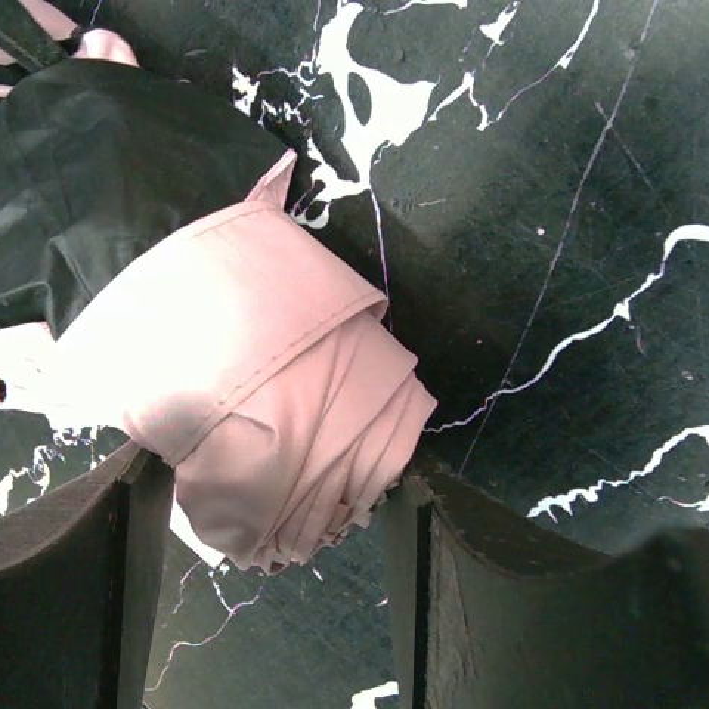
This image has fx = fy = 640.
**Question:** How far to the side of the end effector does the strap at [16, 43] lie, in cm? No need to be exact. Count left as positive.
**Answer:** +4

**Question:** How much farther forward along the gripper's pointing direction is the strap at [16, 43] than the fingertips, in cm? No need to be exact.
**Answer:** 4

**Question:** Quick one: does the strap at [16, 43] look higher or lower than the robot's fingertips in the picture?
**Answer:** higher

